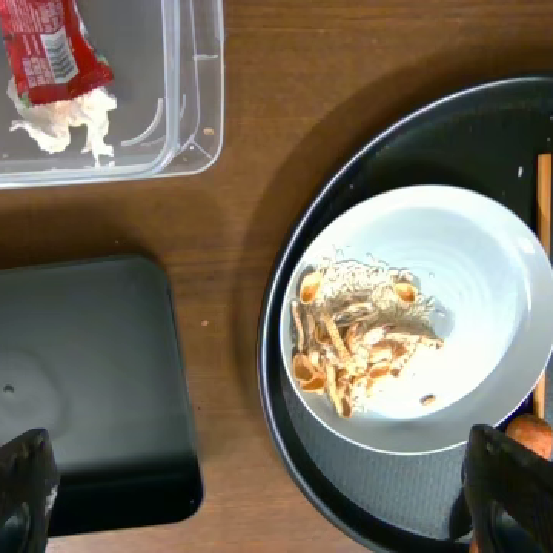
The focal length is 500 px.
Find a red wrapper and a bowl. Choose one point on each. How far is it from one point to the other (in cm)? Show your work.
Red wrapper: at (59, 68), depth ≈ 27.5 cm
Bowl: at (438, 231), depth ≈ 33.0 cm
Difference across the image ≈ 24.4 cm
Depth difference = 33.0 - 27.5 = 5.5 cm
Straight-line distance = √(difference across the image² + depth difference²) = √(24.4² + 5.5²) = 25.0 cm
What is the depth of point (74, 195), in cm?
32.8
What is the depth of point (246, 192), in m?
0.331
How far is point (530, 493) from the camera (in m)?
0.073
